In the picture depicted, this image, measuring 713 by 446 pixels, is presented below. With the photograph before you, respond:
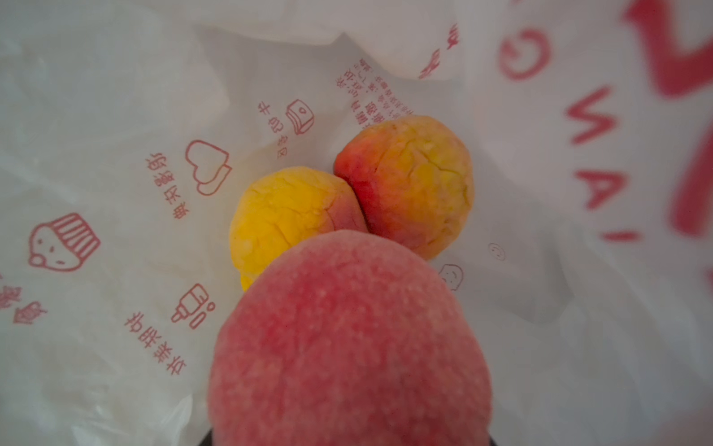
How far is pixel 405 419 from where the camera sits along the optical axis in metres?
0.057

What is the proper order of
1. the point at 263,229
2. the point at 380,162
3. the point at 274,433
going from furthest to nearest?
1. the point at 380,162
2. the point at 263,229
3. the point at 274,433

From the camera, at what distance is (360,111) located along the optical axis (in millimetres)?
173

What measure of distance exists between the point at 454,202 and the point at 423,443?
98 mm

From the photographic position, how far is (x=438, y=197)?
0.134 m

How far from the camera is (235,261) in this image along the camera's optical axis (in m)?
0.123

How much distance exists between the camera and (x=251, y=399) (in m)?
0.060

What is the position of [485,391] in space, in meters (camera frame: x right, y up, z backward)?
(0.028, -0.035, -0.067)

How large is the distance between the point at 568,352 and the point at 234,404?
0.221 metres

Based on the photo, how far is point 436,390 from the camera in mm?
61

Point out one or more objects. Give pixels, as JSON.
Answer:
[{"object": "held peach", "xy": [349, 364]}, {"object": "plastic bag", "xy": [69, 103]}]

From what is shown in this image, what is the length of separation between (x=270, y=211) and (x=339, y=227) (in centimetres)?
2.8

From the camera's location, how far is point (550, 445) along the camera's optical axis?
0.190 meters

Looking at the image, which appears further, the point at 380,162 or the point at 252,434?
the point at 380,162

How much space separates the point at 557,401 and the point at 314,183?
0.203 meters

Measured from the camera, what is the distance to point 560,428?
19.3cm

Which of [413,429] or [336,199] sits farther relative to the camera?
[336,199]

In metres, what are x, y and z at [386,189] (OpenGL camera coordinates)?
(0.013, 0.014, -0.135)
